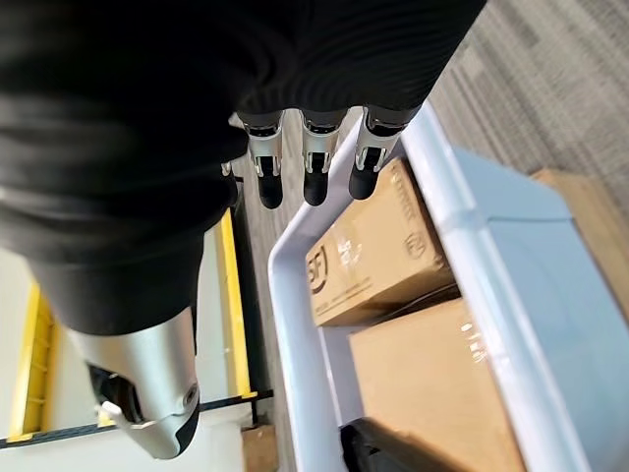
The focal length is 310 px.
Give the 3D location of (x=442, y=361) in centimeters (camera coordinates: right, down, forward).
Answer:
(13.8, 10.6, 30.0)

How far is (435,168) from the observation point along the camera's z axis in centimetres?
19.6

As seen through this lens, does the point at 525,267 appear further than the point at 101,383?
Yes

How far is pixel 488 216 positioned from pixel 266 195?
168 millimetres

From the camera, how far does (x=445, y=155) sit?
199 mm

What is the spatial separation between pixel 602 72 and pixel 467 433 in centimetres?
61.1

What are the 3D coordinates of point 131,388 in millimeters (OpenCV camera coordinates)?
(-38, 31, 69)

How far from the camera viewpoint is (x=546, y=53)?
0.576 m

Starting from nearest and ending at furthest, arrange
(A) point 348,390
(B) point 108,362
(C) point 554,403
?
(B) point 108,362 → (C) point 554,403 → (A) point 348,390

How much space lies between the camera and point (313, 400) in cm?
46.8

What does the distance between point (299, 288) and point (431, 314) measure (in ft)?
0.797

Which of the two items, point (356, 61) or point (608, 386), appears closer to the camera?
point (356, 61)

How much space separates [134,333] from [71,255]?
0.020 metres

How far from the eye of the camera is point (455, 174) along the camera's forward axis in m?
0.194

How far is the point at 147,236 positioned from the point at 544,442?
0.579 ft

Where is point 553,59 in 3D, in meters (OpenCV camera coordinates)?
(0.467, -0.352, 0.565)

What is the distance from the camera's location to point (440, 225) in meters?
0.185

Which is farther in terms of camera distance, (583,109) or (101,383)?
(583,109)

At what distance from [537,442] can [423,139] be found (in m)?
0.174

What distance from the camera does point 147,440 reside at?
0.257 ft

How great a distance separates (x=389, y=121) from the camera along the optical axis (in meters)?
0.113

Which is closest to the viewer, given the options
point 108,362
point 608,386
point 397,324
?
point 108,362

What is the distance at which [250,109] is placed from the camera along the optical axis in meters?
0.089
